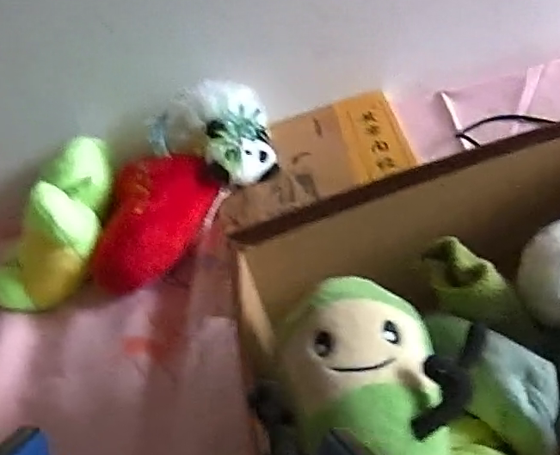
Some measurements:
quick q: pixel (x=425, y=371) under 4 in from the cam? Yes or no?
no
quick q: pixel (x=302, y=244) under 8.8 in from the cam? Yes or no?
no
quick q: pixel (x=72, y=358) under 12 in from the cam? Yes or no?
no
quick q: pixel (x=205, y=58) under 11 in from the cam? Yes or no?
no
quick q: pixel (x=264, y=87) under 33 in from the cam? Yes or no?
yes
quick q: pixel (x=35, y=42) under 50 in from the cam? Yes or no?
yes
